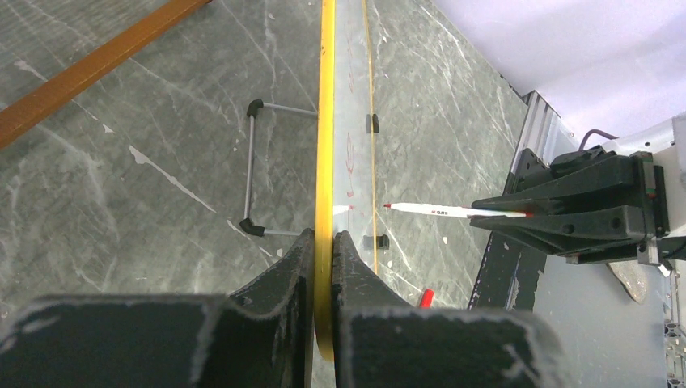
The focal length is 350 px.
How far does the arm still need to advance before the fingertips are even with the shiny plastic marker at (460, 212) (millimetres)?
Approx. 113 millimeters.
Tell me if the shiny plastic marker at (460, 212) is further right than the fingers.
Yes.
